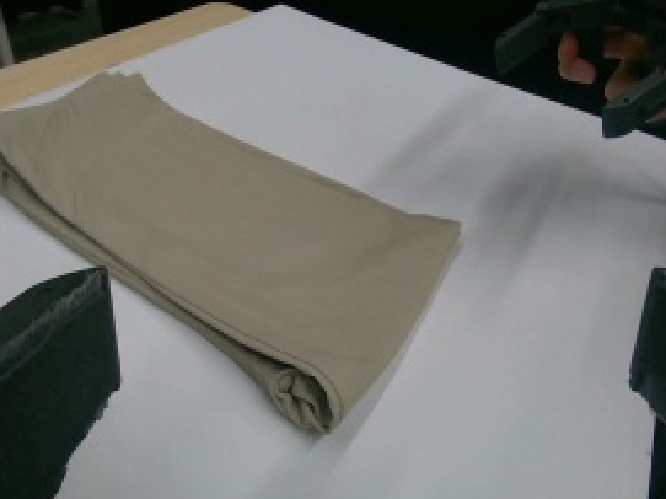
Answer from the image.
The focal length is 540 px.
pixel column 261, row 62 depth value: 550mm
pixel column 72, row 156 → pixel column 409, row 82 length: 350mm
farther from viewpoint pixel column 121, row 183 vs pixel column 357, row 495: Pixel column 121, row 183
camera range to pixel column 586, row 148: 525mm
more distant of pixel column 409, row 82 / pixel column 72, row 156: Pixel column 409, row 82
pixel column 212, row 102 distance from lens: 478mm
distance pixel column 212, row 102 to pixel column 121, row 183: 149mm
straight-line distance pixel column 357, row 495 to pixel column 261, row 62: 442mm
